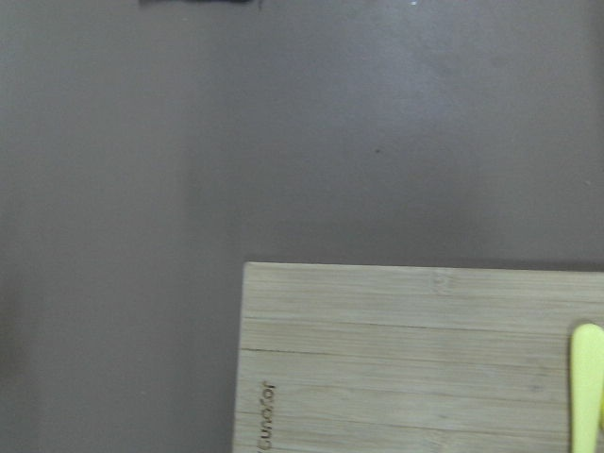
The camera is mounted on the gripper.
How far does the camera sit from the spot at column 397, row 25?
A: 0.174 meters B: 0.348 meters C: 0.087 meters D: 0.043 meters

B

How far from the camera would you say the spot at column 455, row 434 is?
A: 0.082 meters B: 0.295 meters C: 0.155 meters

B

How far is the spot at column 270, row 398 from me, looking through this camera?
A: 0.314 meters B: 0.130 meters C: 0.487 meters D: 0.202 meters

A

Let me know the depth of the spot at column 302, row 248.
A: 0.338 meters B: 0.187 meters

A

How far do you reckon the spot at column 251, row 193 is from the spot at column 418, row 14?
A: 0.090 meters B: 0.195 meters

B

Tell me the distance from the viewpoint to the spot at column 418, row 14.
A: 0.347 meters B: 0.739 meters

A

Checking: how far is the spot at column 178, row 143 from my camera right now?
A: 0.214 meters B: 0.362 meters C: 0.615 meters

B

